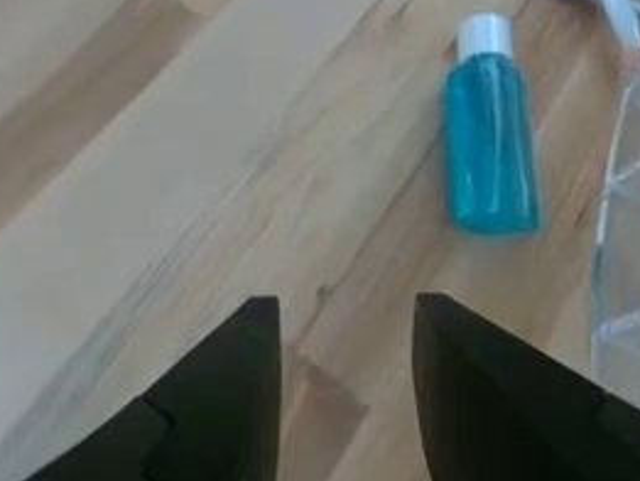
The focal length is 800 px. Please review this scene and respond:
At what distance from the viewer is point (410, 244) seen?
298 millimetres

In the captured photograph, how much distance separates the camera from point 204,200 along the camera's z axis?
0.28 meters

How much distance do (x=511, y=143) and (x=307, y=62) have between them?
85 millimetres

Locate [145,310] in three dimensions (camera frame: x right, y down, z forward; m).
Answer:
(-0.057, 0.022, 0.257)

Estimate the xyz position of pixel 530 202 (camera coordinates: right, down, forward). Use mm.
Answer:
(79, -15, 303)

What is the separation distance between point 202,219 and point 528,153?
12.9cm

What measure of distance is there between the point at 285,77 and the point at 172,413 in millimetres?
248

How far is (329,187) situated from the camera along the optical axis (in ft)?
0.97

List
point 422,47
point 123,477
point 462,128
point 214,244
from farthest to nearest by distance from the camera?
point 422,47, point 462,128, point 214,244, point 123,477

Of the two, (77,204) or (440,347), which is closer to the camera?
(440,347)

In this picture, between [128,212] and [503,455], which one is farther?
[128,212]

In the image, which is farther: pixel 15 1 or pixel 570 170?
pixel 570 170

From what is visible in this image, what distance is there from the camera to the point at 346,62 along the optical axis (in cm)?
31.8

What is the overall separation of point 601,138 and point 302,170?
5.52 inches

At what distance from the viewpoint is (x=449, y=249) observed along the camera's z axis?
0.30m

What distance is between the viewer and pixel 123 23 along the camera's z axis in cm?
29.1

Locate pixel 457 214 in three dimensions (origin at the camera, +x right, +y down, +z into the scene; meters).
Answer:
(0.051, -0.010, 0.299)

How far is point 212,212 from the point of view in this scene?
0.908ft

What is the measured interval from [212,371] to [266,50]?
0.24 meters

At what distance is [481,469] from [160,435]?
0.113 feet

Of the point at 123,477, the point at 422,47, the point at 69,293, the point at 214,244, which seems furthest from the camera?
the point at 422,47

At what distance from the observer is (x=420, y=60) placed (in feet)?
1.09

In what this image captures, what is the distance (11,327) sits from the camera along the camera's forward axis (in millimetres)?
241
